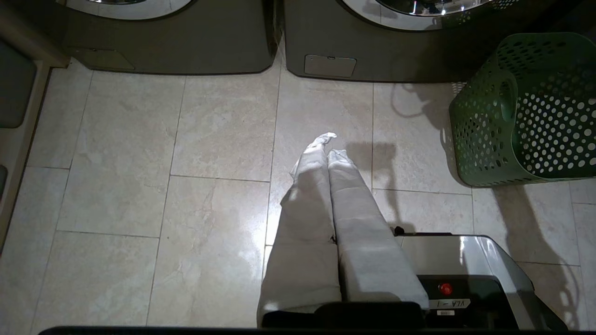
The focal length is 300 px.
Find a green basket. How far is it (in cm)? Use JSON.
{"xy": [549, 137], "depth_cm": 91.2}
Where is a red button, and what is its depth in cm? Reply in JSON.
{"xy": [445, 289], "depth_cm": 70.0}
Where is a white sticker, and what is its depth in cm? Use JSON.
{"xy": [443, 312], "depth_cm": 69.8}
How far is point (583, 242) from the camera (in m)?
0.984
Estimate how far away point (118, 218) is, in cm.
100.3
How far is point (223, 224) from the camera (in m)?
0.996
